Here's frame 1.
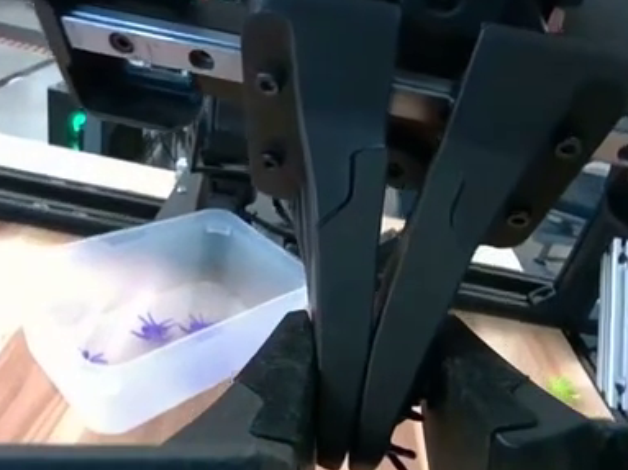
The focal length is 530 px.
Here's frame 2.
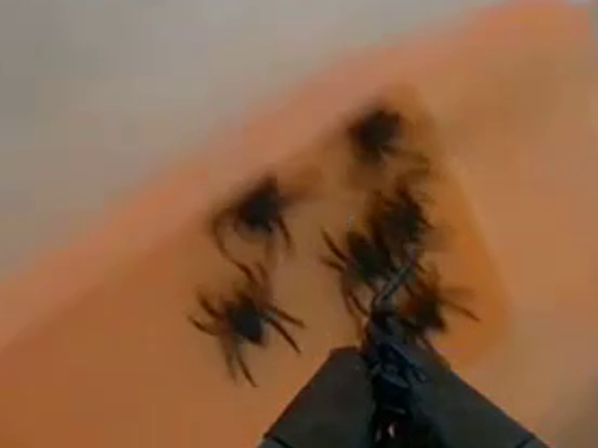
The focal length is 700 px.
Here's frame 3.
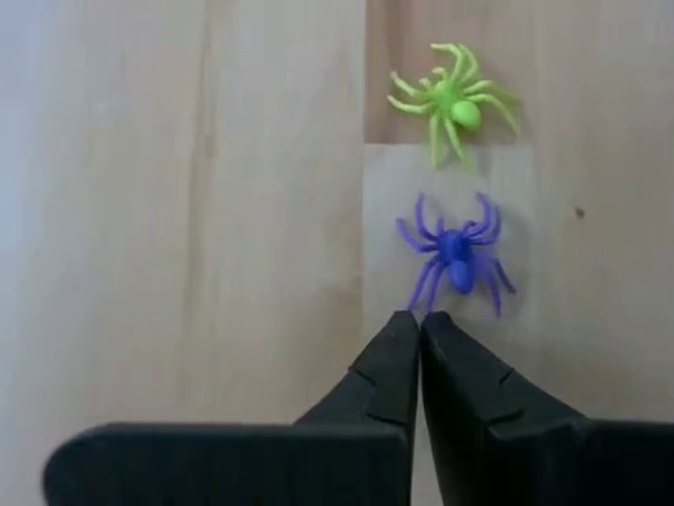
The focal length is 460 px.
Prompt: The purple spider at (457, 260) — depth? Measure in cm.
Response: ~10.8 cm

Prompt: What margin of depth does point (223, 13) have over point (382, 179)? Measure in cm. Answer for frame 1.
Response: ~3.6 cm

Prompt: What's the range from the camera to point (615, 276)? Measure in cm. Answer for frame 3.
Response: ~10.6 cm

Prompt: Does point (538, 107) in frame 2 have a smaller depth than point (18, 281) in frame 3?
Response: nope

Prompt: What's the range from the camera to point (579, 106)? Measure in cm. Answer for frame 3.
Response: ~11.3 cm

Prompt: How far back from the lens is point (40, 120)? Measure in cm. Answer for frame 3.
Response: ~12.6 cm

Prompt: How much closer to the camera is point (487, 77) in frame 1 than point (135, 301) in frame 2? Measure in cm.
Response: 9.8 cm

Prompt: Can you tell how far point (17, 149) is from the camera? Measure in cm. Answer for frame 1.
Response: ~61.7 cm

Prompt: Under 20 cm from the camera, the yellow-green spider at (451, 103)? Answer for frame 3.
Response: yep

